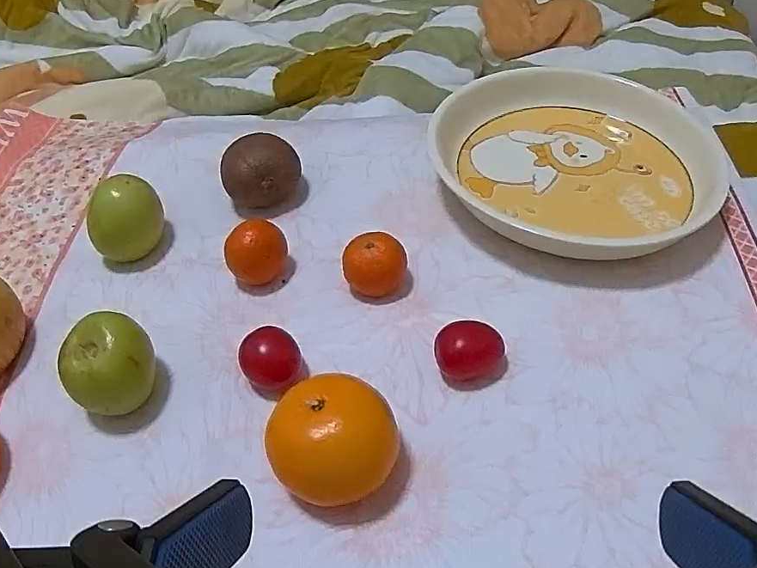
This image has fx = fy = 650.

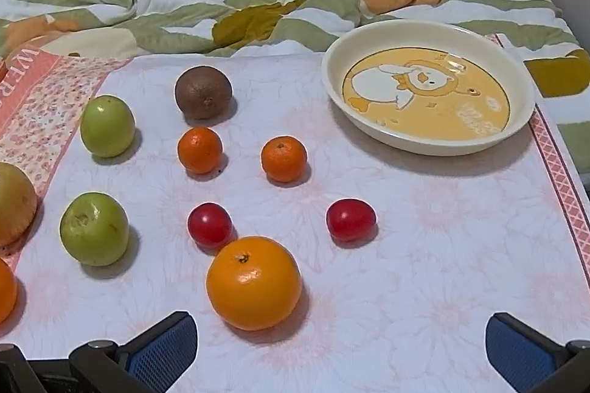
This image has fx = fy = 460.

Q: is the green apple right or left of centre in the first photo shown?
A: left
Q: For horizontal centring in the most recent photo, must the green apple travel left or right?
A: right
